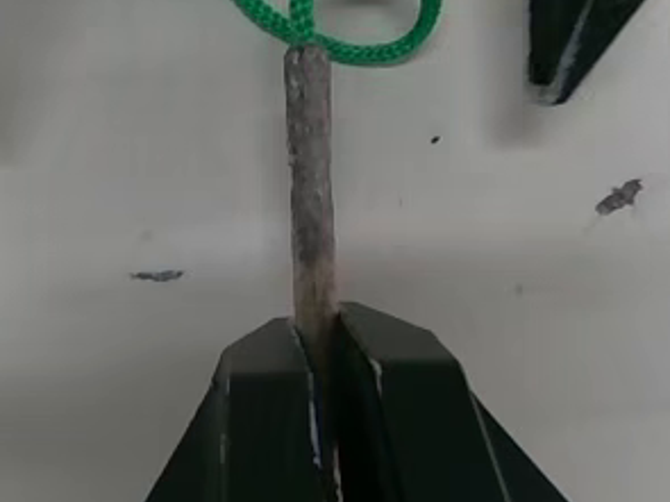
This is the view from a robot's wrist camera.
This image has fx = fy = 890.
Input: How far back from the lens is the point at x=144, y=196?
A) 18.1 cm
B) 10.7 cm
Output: B)
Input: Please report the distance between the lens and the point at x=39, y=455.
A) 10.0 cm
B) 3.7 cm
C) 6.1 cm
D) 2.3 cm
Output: A)
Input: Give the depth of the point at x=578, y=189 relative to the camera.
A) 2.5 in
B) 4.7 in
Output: B)
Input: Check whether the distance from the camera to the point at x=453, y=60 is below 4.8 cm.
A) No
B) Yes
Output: A)
